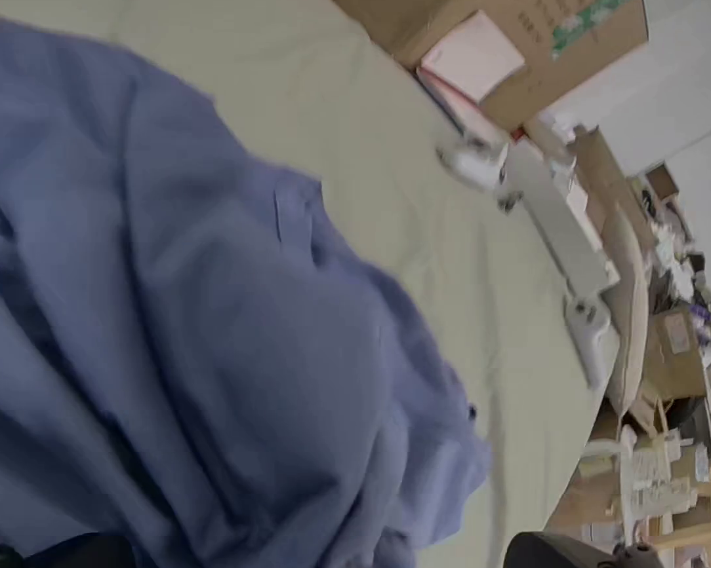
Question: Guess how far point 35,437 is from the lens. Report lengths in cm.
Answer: 7.4

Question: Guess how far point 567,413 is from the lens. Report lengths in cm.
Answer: 36.5

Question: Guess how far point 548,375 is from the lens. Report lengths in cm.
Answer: 36.7

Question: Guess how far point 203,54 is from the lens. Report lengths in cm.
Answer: 22.0

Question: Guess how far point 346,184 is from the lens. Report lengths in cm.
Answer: 25.0

